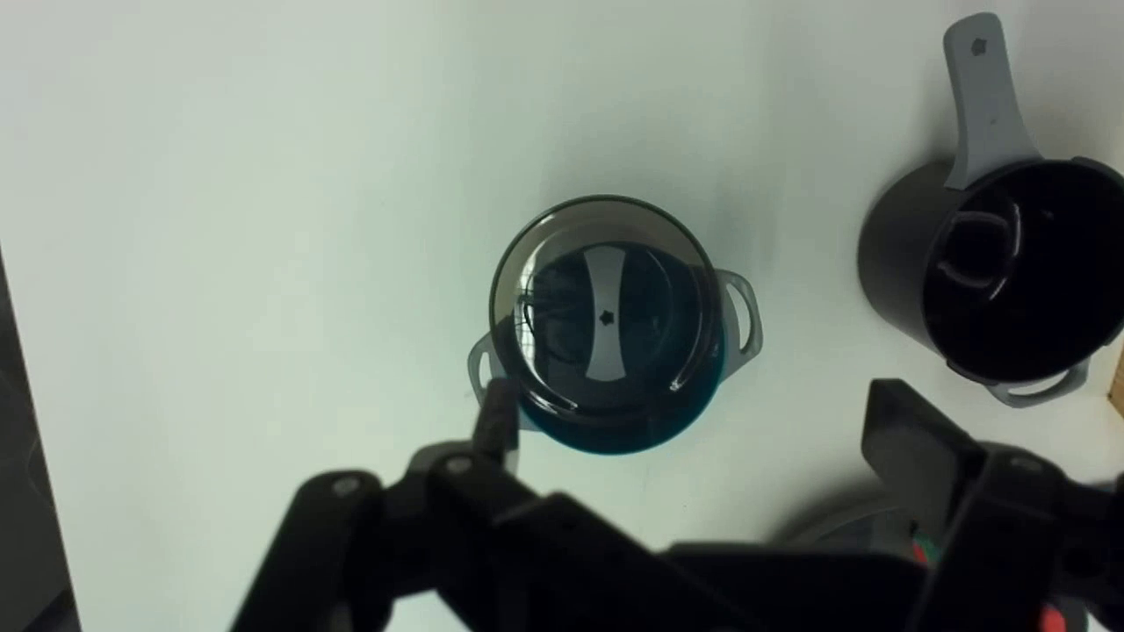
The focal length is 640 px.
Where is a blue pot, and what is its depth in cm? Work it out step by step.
Position in the image: (619, 441)
Opposite edges: (514, 239), (701, 411)
Size in pixels = sqrt((701 - 514)^2 + (411 - 239)^2) = 254 px
Actual size ≈ 12.9 cm
Distance from the camera = focal length * actual size / size in pixels = 640 * 12.9 / 254 = 32.5 cm
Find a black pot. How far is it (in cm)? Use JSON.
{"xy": [1010, 272], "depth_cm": 39.3}
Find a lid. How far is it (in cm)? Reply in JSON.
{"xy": [606, 318], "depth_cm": 29.7}
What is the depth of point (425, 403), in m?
0.41
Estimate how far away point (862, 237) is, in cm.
38.9
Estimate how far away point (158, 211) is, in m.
0.37
